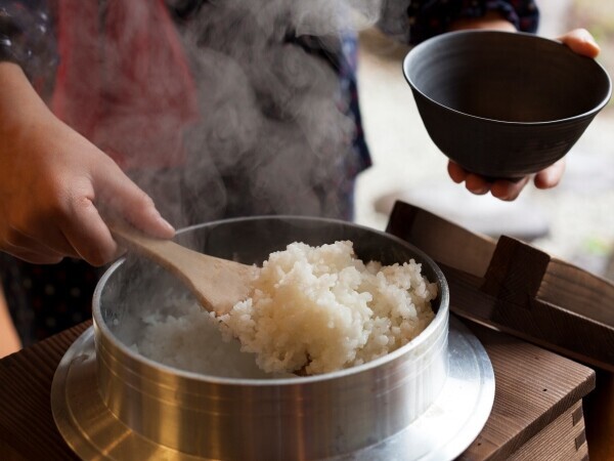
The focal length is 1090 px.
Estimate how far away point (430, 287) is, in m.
0.65
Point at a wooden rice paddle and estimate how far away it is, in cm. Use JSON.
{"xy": [193, 268], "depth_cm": 65.6}
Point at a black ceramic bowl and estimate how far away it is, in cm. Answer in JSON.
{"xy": [503, 98], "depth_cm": 73.8}
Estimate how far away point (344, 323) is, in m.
0.60
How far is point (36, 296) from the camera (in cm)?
85.3
